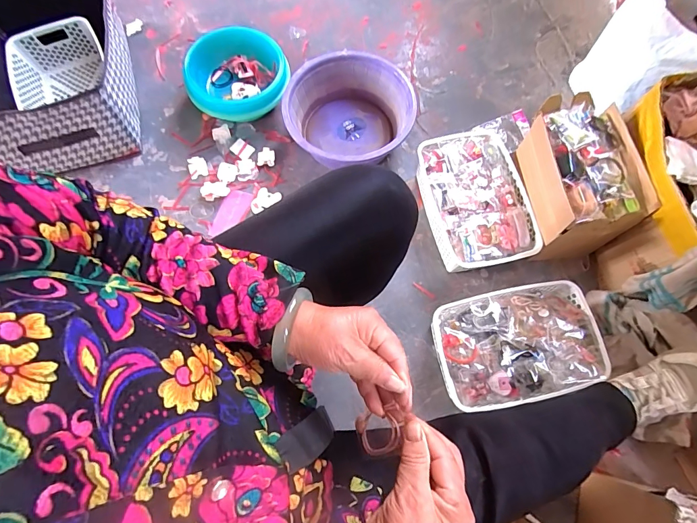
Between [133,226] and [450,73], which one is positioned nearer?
[133,226]

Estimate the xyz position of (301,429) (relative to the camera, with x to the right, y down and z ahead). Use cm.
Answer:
(-3.8, 13.7, 30.8)

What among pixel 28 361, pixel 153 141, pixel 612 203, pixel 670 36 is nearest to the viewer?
pixel 28 361

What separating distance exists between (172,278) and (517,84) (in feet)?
3.370

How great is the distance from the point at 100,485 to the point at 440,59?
44.32 inches

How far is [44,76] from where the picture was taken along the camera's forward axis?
3.308 feet

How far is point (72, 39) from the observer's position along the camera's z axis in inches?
39.01

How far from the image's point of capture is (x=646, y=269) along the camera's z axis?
0.696 meters

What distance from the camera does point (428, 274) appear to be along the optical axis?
2.722 ft

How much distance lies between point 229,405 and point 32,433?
0.354ft

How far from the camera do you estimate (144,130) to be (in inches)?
36.99

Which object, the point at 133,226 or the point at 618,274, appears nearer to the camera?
the point at 133,226

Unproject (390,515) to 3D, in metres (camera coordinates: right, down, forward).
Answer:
(0.030, 0.185, 0.275)

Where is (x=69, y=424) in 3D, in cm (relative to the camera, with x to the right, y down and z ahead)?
(-11.6, 6.8, 15.8)

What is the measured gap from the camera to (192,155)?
92.4 cm

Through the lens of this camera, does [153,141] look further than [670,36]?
Yes

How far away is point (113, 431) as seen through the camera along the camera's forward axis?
0.173 m

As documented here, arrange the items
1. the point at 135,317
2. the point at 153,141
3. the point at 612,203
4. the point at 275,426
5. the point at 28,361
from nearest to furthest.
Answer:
the point at 28,361 → the point at 135,317 → the point at 275,426 → the point at 612,203 → the point at 153,141

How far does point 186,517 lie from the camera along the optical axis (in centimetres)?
18.0

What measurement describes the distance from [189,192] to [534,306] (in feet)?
2.595

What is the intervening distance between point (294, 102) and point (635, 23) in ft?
2.447

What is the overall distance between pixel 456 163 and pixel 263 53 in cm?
55.0

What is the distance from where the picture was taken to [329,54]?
34.25 inches
